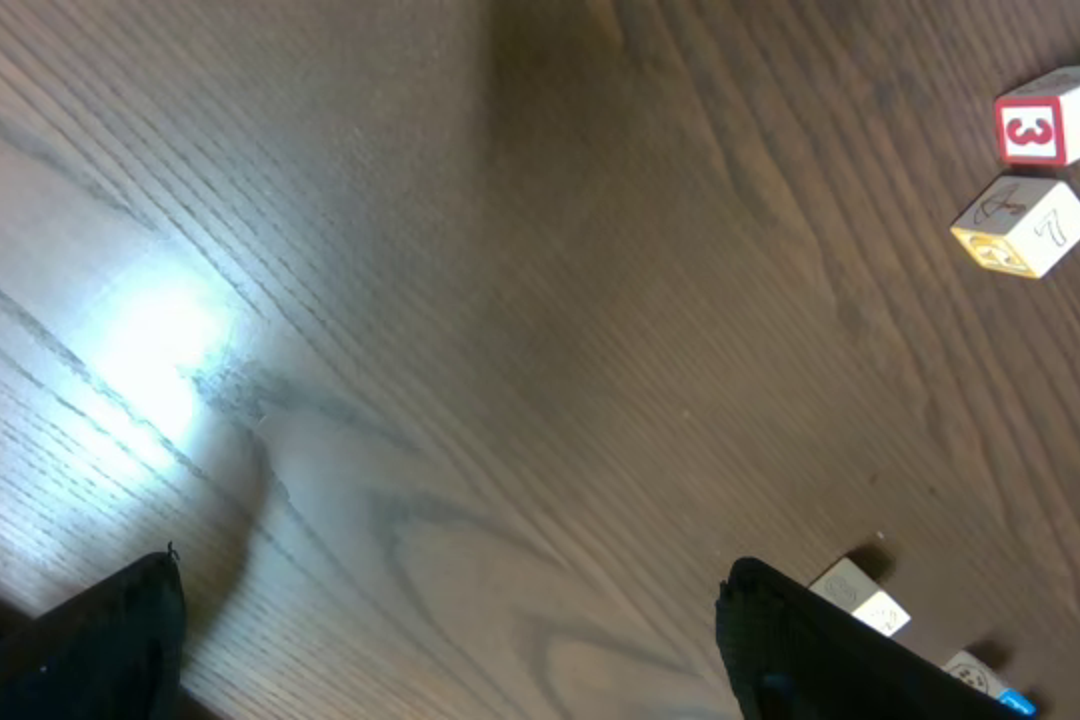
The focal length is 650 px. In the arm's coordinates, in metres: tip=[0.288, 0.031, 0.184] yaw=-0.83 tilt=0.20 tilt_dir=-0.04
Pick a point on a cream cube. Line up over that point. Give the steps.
Cream cube: pixel (1019, 221)
Going straight down, the gripper lands at: (387, 299)
Error right in the picture ≈ 0.264 m
Error up in the picture ≈ 0.037 m
Picture right, in the arm's axes = (cos(yaw), sin(yaw)) = (cos(-0.83), sin(-0.83)) = (0.675, -0.738)
Picture up, in the arm's axes = (-sin(yaw), cos(yaw)) = (0.738, 0.675)
Move = error right * picture right + error up * picture up = 0.264 * (0.675, -0.738) + 0.037 * (0.738, 0.675) = (0.206, -0.170) m
New position = tip + move = (0.288, 0.031) + (0.206, -0.170) = (0.494, -0.139) m
Length of the move = sqrt(0.206^2 + (-0.170)^2) = 0.267 m
Lined up already (within 0.02 m)? 0.267 >= 0.02, so no
